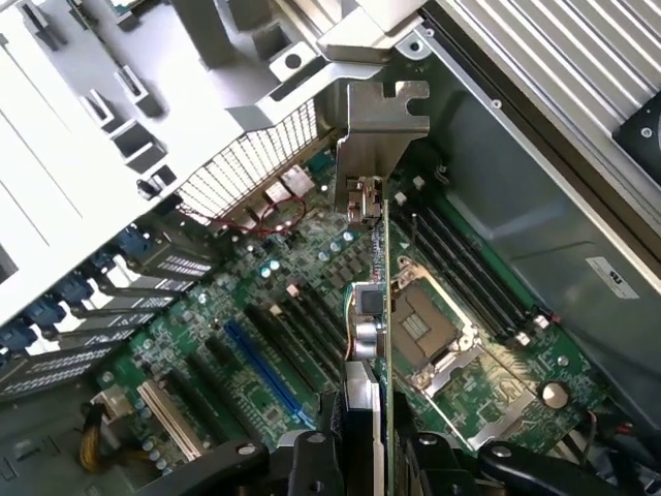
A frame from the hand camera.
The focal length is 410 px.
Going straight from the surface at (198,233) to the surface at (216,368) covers 4.5 inches.
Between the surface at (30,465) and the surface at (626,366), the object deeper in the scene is the surface at (626,366).
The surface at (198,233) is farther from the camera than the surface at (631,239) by 4.5 inches.
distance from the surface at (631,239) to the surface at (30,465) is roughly 14.0 inches
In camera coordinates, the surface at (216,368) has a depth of 13.2 inches.
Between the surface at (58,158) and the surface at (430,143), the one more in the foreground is the surface at (430,143).
